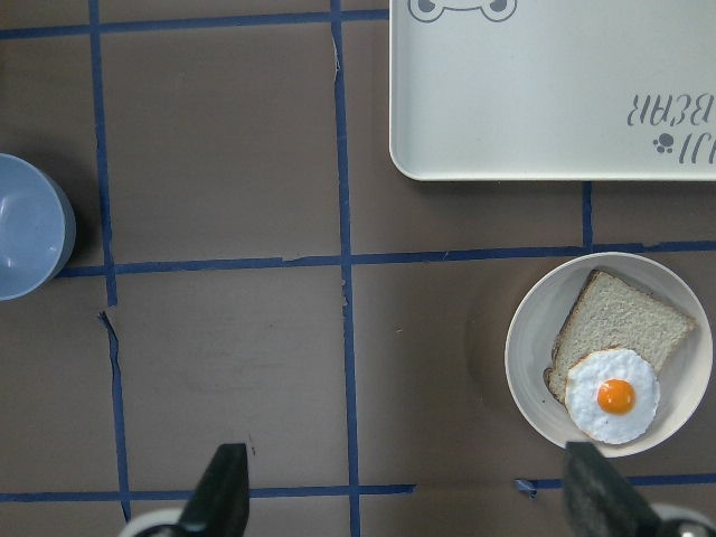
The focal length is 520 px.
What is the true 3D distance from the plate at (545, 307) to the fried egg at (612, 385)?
9.3 cm.
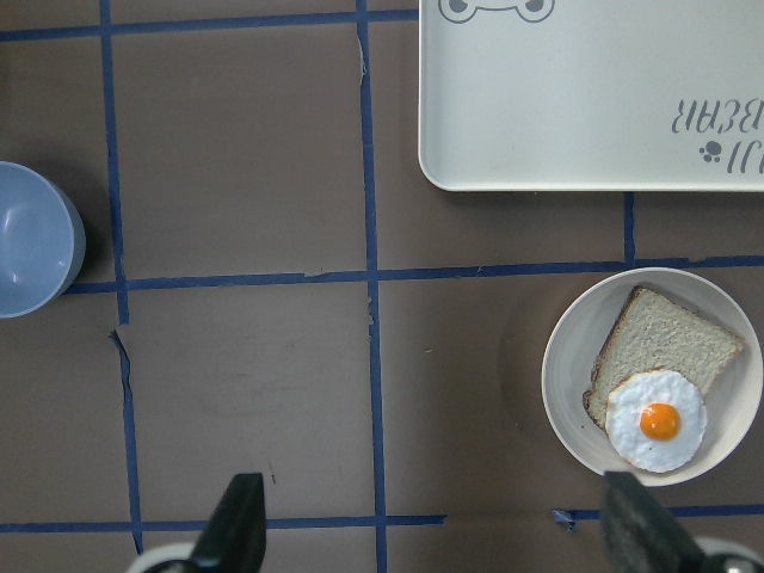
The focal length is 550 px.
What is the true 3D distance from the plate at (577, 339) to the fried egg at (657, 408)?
8.9 cm.
